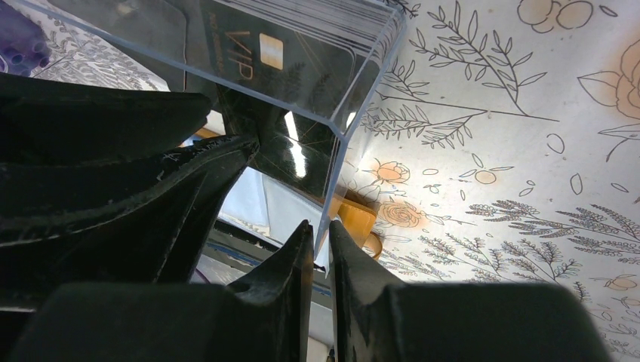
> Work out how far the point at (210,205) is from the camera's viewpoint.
13.4 cm.
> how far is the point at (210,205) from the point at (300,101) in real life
7.0 cm.
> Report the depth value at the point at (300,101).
8.6 cm.
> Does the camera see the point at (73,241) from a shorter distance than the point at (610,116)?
Yes.
